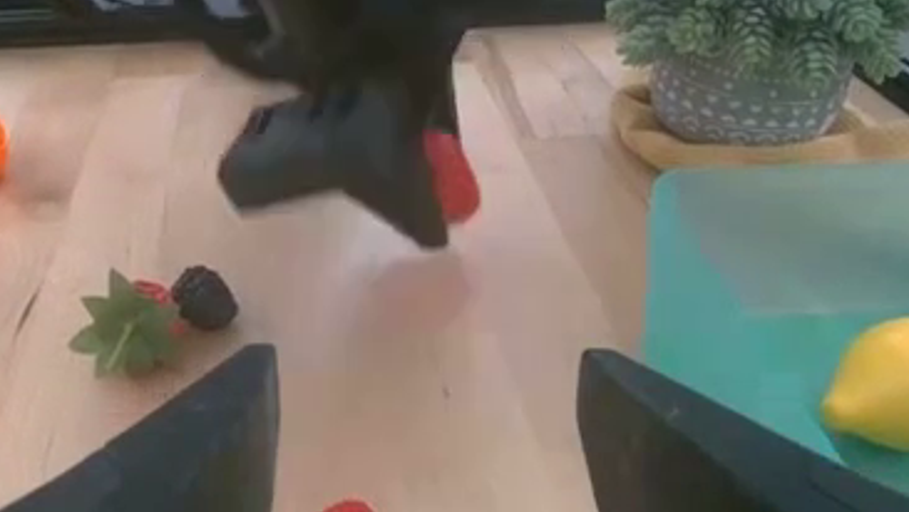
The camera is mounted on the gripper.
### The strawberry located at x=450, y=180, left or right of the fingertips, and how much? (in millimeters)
About 25 millimeters to the right, I think.

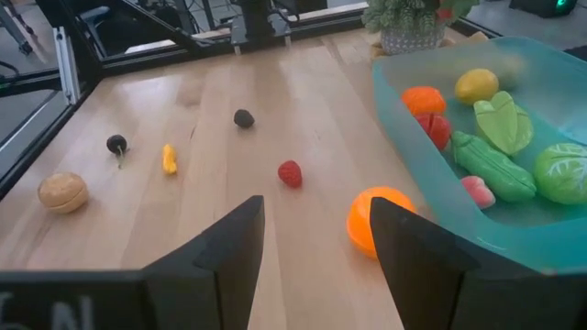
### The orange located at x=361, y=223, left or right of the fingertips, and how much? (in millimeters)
About 42 millimeters to the right, I think.

